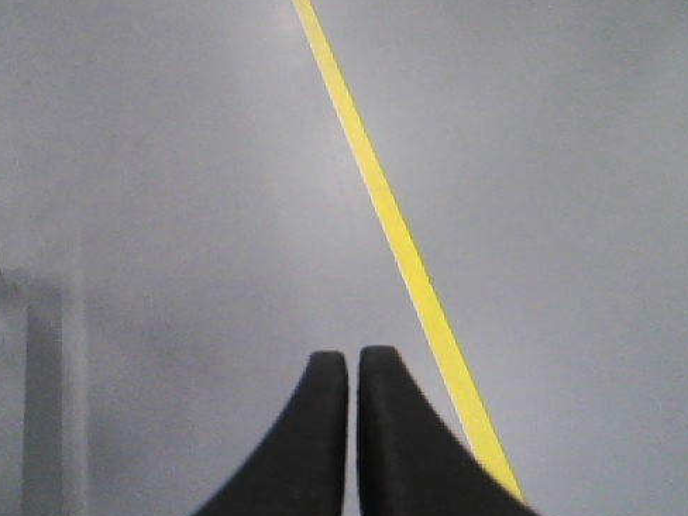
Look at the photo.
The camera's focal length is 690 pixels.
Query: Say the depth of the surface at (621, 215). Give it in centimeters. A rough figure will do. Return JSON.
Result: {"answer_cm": 165}
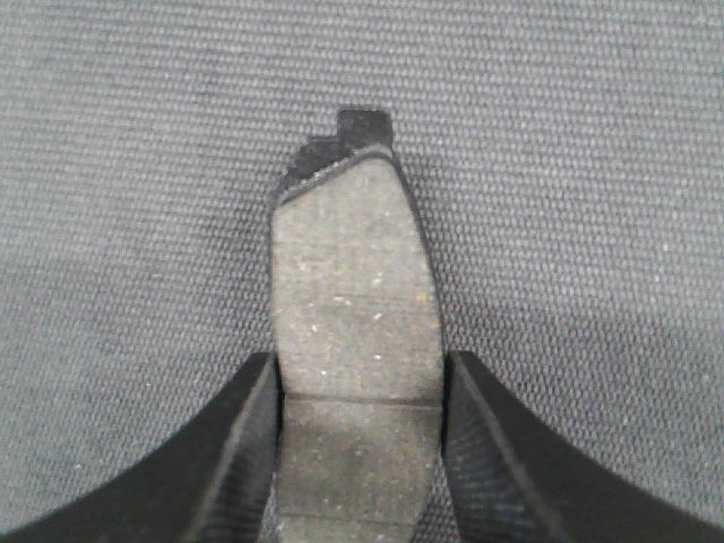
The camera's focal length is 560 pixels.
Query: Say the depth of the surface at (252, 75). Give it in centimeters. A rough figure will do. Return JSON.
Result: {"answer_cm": 14}
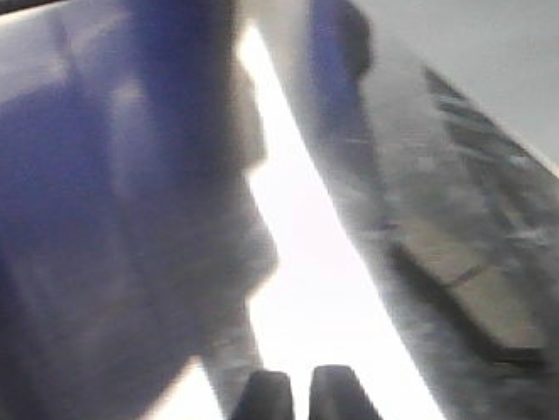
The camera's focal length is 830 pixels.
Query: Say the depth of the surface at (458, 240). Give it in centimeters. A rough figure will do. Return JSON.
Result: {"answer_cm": 47}
